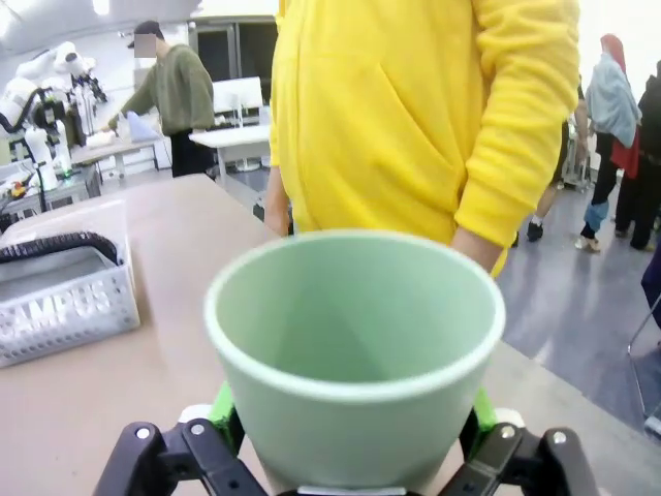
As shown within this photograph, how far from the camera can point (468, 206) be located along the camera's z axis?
1.235ft

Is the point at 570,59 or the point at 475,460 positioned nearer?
the point at 475,460

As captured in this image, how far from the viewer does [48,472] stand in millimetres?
206

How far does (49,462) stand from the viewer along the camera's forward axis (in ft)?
0.709

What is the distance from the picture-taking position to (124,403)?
0.284 metres

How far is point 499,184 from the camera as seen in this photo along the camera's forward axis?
0.343m

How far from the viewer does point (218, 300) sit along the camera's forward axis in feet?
0.295

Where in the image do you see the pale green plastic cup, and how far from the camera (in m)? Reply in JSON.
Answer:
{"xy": [357, 350], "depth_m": 0.133}

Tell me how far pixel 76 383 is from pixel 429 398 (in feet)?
1.253

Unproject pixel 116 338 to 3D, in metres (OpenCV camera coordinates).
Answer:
(-0.242, 0.091, 0.385)

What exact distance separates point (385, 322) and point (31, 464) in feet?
1.043

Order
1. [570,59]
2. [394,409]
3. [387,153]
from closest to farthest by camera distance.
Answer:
[394,409]
[570,59]
[387,153]

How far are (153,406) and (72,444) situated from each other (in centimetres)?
8.5

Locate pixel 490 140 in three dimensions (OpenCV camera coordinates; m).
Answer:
(0.167, -0.121, 0.344)

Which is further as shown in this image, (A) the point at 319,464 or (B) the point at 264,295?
(B) the point at 264,295

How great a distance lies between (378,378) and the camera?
0.135m

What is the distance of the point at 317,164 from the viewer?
478 millimetres

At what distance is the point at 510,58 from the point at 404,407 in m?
0.383
